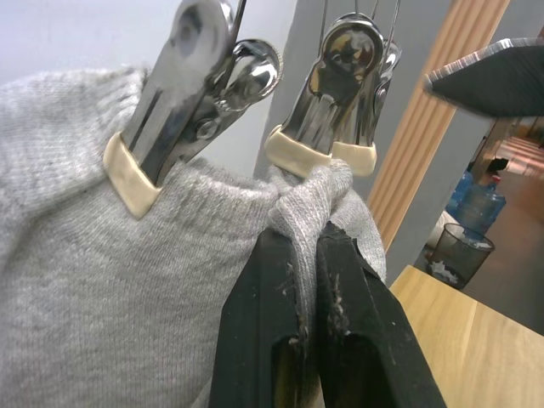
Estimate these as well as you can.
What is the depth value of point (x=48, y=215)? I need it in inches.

From the viewpoint of this photo, point (x=48, y=215) is 3.3 inches away.

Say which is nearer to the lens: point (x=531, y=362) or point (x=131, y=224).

Between point (x=531, y=362) and point (x=131, y=224), the one more in the foreground is point (x=131, y=224).

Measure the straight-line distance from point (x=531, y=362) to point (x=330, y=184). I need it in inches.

Point (x=531, y=362) and point (x=330, y=184) sit about 16.0 inches from each other.

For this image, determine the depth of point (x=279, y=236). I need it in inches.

Measured from the camera, point (x=279, y=236) is 3.0 inches away.

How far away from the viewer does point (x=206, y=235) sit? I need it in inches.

Point (x=206, y=235) is at a depth of 3.5 inches.

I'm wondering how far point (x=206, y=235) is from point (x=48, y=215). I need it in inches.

The 3D distance between point (x=48, y=215) and point (x=206, y=235) comes to 1.6 inches.

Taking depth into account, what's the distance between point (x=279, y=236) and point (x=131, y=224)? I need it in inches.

Measured point to point, point (x=279, y=236) and point (x=131, y=224) are 1.5 inches apart.

